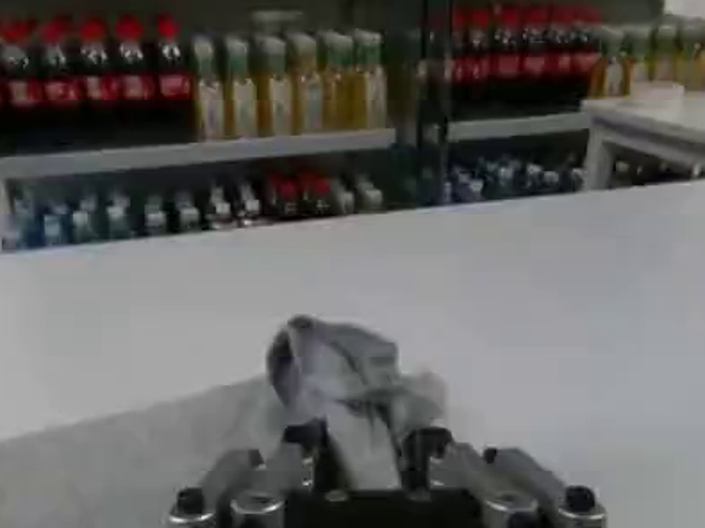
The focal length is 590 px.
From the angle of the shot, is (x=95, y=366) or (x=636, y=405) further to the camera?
(x=95, y=366)

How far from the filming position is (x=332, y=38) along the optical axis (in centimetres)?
130.2

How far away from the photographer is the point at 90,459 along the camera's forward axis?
0.270 meters

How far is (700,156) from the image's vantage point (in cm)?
105.6

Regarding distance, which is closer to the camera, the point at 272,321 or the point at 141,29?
the point at 272,321

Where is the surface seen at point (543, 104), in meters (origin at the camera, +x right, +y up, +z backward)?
(0.473, 0.395, -1.496)

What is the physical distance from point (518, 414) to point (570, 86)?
137.2 centimetres

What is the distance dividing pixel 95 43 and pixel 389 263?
3.104 feet

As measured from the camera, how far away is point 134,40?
1.174m

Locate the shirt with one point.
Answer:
(340,373)

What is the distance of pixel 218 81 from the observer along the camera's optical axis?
125.0 cm

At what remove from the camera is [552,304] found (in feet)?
1.400

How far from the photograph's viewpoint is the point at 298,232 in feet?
1.836

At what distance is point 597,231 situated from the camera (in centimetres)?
56.3

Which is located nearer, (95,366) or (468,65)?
(95,366)

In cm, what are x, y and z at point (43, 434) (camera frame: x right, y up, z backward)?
(-15.5, -8.5, -28.5)

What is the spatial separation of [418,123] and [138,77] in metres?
0.580

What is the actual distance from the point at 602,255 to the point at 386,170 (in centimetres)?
99.6
